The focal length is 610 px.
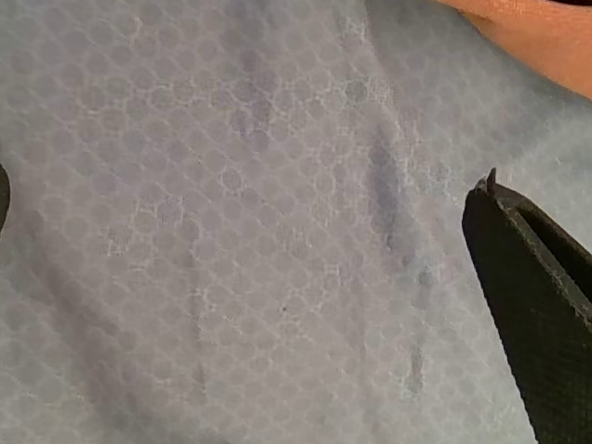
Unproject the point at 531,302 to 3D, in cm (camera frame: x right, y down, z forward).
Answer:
(3.6, 1.3, 10.3)

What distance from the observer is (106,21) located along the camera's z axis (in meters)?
0.168

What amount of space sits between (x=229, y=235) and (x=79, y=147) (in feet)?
0.184

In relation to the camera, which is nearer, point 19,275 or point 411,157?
point 19,275

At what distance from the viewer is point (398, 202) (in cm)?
23.1

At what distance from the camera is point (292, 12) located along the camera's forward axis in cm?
19.8

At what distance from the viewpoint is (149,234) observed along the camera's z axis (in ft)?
0.592

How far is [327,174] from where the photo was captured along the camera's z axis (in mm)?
213

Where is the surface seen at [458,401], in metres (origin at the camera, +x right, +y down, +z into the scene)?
(0.063, 0.071, 0.256)

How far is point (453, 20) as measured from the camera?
0.236 m

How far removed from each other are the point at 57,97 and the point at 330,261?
0.356ft

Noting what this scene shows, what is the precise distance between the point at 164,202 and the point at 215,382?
0.065 m

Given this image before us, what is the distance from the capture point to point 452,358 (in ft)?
0.832

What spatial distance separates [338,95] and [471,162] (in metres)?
0.068

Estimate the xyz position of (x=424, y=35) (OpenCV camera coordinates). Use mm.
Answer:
(46, -68, 230)

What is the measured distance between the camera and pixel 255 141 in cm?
19.7

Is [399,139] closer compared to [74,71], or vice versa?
[74,71]

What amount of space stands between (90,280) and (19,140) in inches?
1.79

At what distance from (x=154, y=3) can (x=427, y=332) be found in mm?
159

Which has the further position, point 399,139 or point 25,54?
point 399,139

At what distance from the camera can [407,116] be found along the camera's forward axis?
229 millimetres
